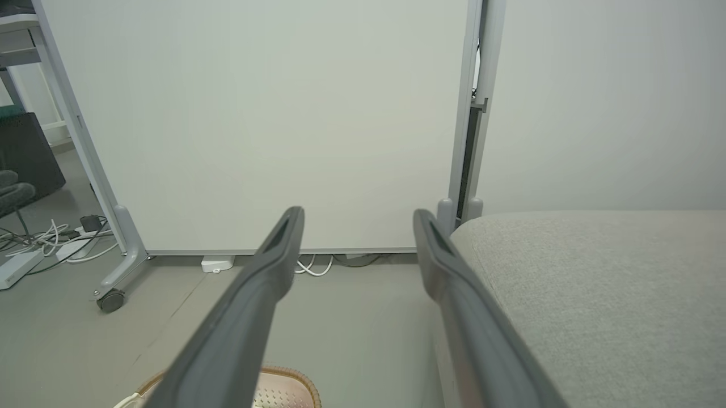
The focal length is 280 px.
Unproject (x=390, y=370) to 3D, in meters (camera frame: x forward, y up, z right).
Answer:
(0.593, -0.362, 0.065)

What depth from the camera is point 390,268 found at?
88.4 cm

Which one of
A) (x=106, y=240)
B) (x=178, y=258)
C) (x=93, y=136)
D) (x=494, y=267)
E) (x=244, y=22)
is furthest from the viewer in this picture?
(x=106, y=240)

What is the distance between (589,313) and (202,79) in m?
0.813

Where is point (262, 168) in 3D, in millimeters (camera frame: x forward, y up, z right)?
(743, 91, -262)

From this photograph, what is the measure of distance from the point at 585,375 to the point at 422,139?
0.562 m

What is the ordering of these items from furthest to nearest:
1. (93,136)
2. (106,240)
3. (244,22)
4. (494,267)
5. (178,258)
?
1. (106,240)
2. (178,258)
3. (93,136)
4. (244,22)
5. (494,267)

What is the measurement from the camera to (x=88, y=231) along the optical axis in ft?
3.673

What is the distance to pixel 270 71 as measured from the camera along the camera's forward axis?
0.634 m

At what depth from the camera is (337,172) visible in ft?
2.426

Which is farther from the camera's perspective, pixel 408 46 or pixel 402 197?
pixel 402 197

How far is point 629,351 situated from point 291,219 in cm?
30.7

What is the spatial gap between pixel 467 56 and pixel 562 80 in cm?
22.6

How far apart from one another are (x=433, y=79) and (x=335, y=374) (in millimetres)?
687

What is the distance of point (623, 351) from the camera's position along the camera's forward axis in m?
0.225

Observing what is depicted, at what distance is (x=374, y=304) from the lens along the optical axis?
760 millimetres

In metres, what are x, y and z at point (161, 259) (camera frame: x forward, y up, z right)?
(0.969, -0.200, -0.702)

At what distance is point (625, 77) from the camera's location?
59.6 centimetres

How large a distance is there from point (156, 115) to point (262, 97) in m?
0.285

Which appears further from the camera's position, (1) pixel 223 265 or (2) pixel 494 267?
(1) pixel 223 265

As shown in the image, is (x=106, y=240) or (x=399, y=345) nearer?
(x=399, y=345)

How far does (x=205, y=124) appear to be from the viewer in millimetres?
695

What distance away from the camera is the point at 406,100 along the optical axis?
0.652 metres
